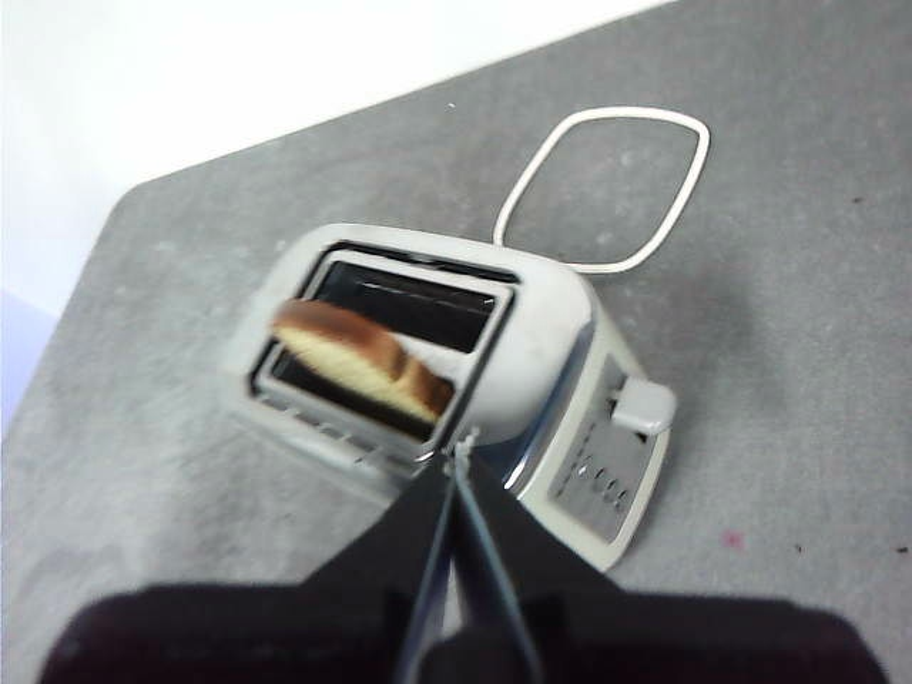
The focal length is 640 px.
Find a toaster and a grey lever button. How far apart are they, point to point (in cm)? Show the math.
Toaster: at (556, 405), depth ≈ 30.6 cm
Grey lever button: at (644, 409), depth ≈ 32.9 cm
Gap across the image ≈ 4.8 cm
Depth gap = 32.9 − 30.6 = 2.3 cm
Total distance = √(gap across the image² + depth gap²) = √(4.8² + 2.3²) = 5.3 cm
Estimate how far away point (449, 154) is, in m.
0.706
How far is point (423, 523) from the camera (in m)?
0.096
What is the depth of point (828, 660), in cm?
5.4
